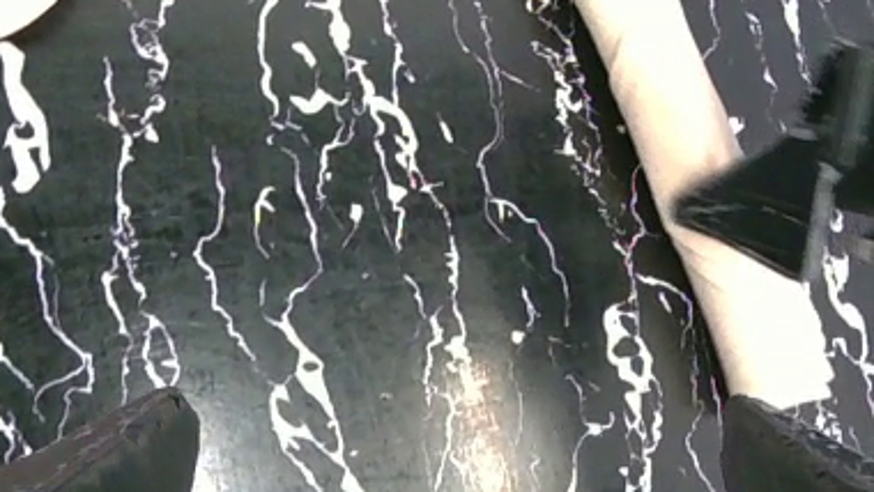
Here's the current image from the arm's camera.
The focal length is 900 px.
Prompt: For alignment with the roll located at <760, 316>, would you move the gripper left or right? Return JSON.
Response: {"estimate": "right"}

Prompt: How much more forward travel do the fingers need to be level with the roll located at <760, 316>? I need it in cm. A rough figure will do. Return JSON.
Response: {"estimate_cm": 19}

